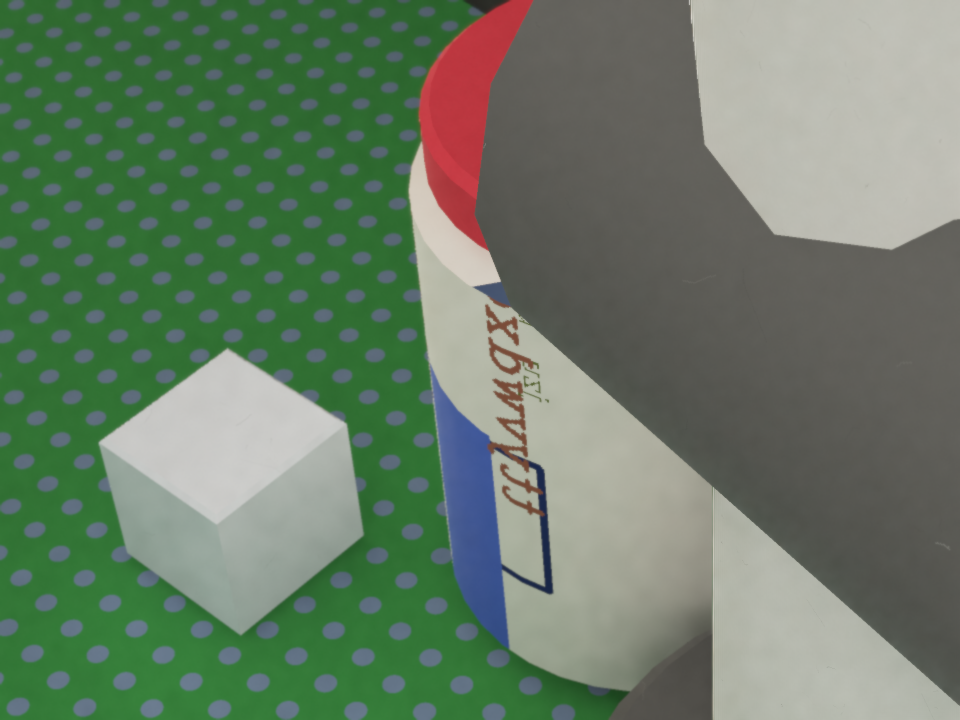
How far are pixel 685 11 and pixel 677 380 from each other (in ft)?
0.157

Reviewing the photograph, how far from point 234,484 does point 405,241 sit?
0.130m

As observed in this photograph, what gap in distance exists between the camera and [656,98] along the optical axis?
0.299 m

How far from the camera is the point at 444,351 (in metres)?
0.443

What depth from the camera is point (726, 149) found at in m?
0.287

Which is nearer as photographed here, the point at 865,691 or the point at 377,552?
the point at 865,691

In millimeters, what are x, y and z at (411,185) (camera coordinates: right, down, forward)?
(-13, -33, 440)

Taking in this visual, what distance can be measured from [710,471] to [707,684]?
13.4cm

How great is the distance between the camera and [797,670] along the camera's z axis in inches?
13.38

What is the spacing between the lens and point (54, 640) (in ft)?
1.659

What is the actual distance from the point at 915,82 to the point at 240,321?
13.50 inches

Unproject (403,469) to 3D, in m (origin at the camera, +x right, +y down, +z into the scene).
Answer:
(-0.018, 0.025, 0.536)

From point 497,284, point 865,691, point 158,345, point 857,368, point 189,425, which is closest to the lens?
point 857,368

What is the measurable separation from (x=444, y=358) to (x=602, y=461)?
3.8 cm

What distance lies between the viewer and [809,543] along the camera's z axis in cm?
29.8

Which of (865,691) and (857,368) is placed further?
(865,691)

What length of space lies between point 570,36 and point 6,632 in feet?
0.825

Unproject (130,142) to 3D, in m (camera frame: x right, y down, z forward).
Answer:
(-0.096, -0.060, 0.635)

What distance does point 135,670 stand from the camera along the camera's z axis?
0.498m

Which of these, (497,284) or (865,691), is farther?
(497,284)

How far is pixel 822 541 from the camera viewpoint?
0.961 feet

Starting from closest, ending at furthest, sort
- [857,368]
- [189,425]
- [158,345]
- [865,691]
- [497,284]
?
[857,368] → [865,691] → [497,284] → [189,425] → [158,345]

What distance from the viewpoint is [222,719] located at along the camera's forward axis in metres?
0.487
